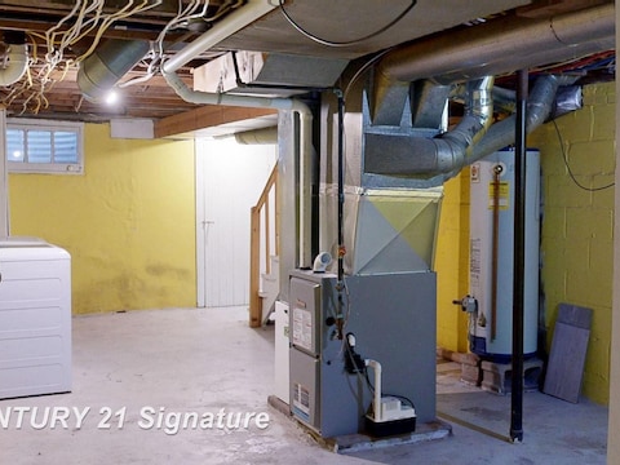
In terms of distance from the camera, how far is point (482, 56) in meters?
2.76

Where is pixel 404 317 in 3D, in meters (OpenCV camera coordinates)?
(0.49, 0.44, 3.66)

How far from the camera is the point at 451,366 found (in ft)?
16.4

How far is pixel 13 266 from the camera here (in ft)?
13.8

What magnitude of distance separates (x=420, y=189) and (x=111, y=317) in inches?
168

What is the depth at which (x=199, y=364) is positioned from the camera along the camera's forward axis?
5065 millimetres

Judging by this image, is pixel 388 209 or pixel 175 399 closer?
pixel 388 209

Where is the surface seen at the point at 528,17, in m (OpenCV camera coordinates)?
(0.78, -0.76, 2.50)

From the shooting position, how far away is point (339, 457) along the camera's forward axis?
3.32 meters

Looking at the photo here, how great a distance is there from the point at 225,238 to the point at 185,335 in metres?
1.68

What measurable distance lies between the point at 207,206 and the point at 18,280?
3316 millimetres

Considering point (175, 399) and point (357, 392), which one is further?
point (175, 399)

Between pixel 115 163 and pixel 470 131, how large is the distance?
4.43 meters

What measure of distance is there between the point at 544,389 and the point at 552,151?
1.48m

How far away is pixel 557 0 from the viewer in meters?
2.39

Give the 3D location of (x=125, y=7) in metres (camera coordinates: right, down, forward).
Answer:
(-0.65, -0.80, 2.53)

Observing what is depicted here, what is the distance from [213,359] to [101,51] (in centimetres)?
264

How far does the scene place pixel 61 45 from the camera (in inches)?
120

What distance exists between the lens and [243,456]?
3.35m

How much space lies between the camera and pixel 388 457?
3330mm
